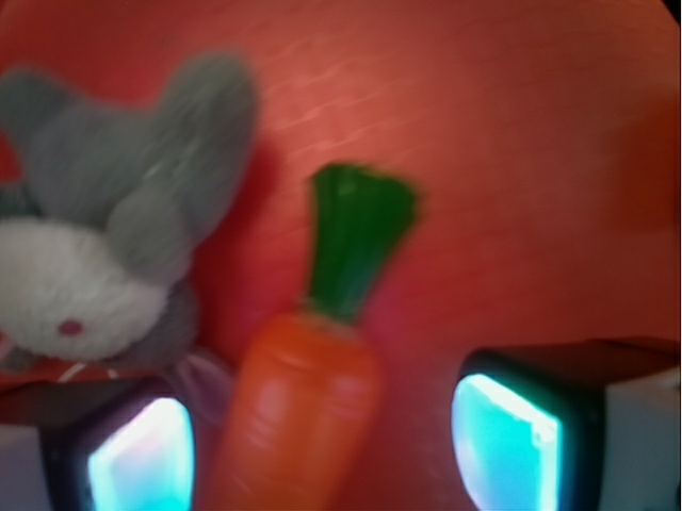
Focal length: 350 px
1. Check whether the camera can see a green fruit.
no
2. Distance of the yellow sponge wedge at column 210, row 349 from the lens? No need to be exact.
no yellow sponge wedge in this image
